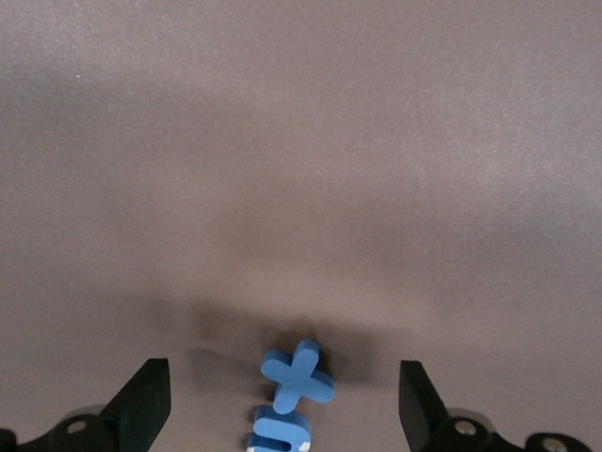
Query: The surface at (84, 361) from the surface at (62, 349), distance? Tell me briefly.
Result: The distance is about 10 millimeters.
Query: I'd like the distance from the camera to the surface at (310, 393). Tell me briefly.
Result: Close to 156 millimeters.
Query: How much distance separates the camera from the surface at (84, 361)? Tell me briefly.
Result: Its depth is about 161 millimeters.
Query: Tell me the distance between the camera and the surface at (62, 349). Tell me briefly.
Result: Around 160 millimeters.
